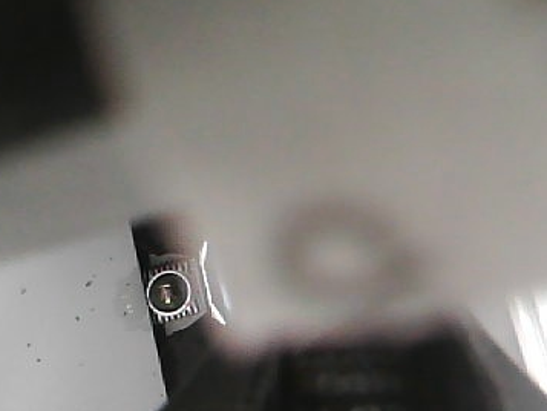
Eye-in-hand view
[request] Estimate how far from the lens the spot at column 509, row 120 is. (in centimeters) Just the number.
[reply] 9.2
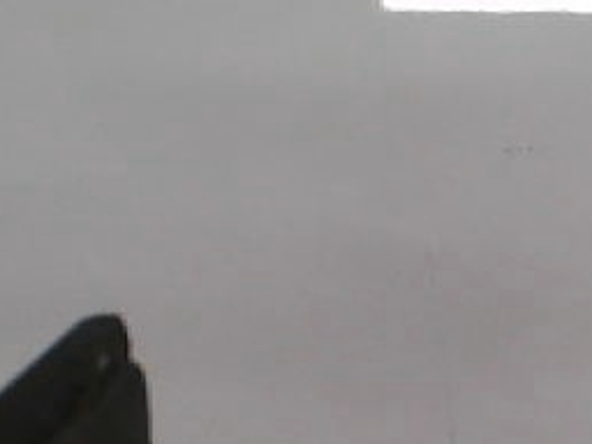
[request] Estimate how far from the lens the spot at column 500, row 183 is. (in centimeters) Just the number.
[reply] 35.7
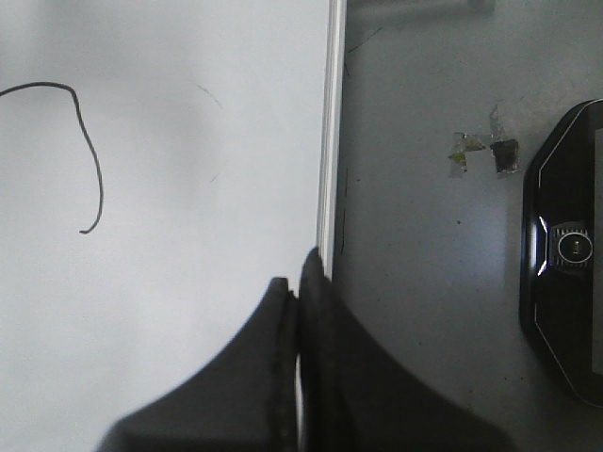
[request] Estimate how far from the lens the spot at column 196, row 400 is. (in centimeters) Just the number.
[reply] 6.5
